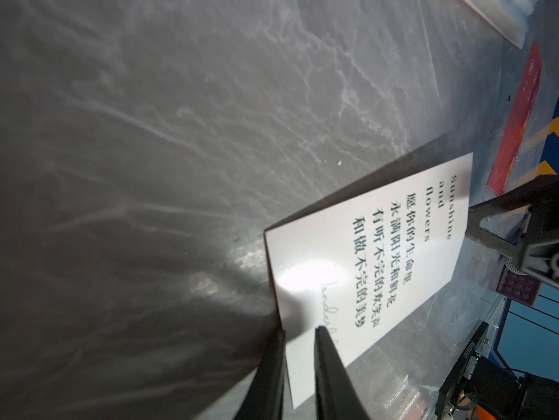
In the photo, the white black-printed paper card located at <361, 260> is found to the right of the gripper.
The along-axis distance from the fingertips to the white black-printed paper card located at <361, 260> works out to 0.031 m.
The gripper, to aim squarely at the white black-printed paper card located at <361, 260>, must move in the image up.
